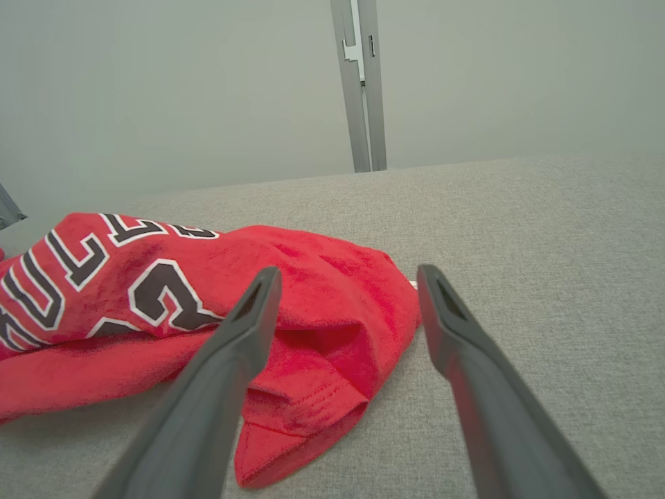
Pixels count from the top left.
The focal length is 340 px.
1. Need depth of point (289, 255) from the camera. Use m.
0.218
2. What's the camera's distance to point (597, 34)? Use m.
0.570
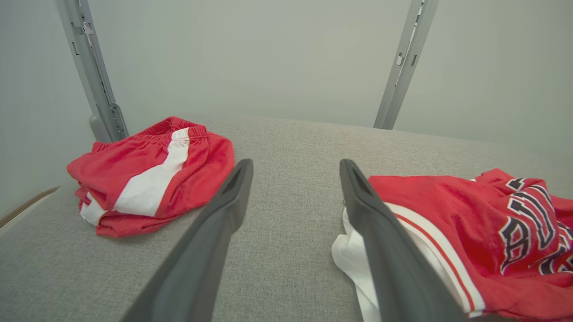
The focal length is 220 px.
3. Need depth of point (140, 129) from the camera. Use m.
0.840
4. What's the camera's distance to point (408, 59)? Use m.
0.672
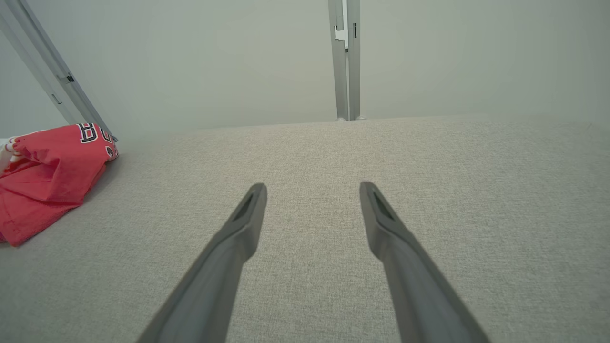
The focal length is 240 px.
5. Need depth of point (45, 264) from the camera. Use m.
0.278
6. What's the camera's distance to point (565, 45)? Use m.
0.550
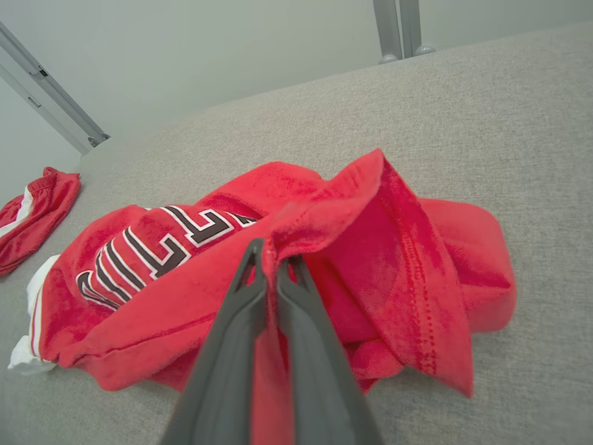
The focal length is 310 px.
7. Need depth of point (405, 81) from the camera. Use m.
0.322
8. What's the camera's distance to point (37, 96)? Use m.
0.803
